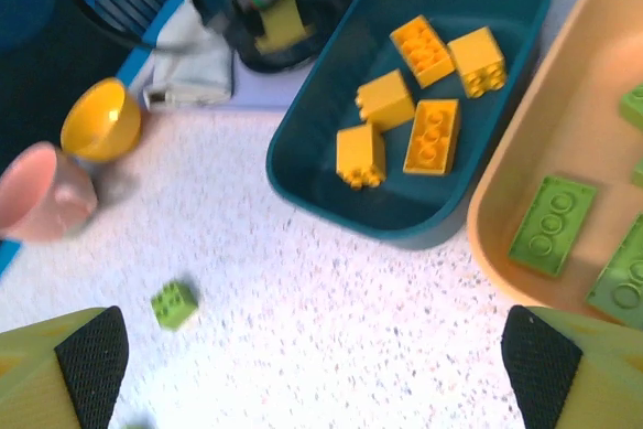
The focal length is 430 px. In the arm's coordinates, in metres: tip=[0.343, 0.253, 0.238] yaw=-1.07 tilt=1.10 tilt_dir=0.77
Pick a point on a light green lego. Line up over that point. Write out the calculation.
Light green lego: pixel (175, 304)
Going straight down, the gripper lands at: (484, 403)
Offset right in the image ≈ -0.242 m
Offset up in the image ≈ 0.086 m
Image right, in the arm's axes = (cos(yaw), sin(yaw)) = (cos(-1.07), sin(-1.07)) = (0.480, -0.877)
Image up, in the arm's axes = (-sin(yaw), cos(yaw)) = (0.877, 0.480)
Move = offset right × image right + offset up × image up = -0.242 × (0.480, -0.877) + 0.086 × (0.877, 0.480) = (-0.041, 0.254) m
Goal = tip + move = (0.343, 0.253) + (-0.041, 0.254) = (0.302, 0.507) m
Distance to move = √((-0.041)² + 0.254²) = 0.257 m
Lined up already (within 0.02 m)? 0.257 ≥ 0.02, so no
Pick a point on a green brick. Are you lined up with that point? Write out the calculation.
Green brick: pixel (552, 224)
Going straight down, the gripper lands at: (484, 403)
Offset right in the image ≈ 0.066 m
Offset up in the image ≈ 0.100 m
Image right, in the arm's axes = (cos(yaw), sin(yaw)) = (cos(-1.07), sin(-1.07)) = (0.480, -0.877)
Image up, in the arm's axes = (-sin(yaw), cos(yaw)) = (0.877, 0.480)
Move = offset right × image right + offset up × image up = 0.066 × (0.480, -0.877) + 0.100 × (0.877, 0.480) = (0.119, -0.010) m
Goal = tip + move = (0.343, 0.253) + (0.119, -0.010) = (0.462, 0.243) m
Distance to move = √(0.119² + (-0.010)²) = 0.119 m
Lined up (within 0.02 m)? 0.119 ≥ 0.02, so no
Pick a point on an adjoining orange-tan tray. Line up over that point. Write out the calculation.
Adjoining orange-tan tray: pixel (568, 131)
Going straight down, the gripper lands at: (484, 403)
Offset right in the image ≈ 0.096 m
Offset up in the image ≈ 0.167 m
Image right, in the arm's axes = (cos(yaw), sin(yaw)) = (cos(-1.07), sin(-1.07)) = (0.480, -0.877)
Image up, in the arm's axes = (-sin(yaw), cos(yaw)) = (0.877, 0.480)
Move = offset right × image right + offset up × image up = 0.096 × (0.480, -0.877) + 0.167 × (0.877, 0.480) = (0.193, -0.004) m
Goal = tip + move = (0.343, 0.253) + (0.193, -0.004) = (0.536, 0.249) m
Distance to move = √(0.193² + (-0.004)²) = 0.193 m
Lined up already (within 0.02 m)? 0.193 ≥ 0.02, so no
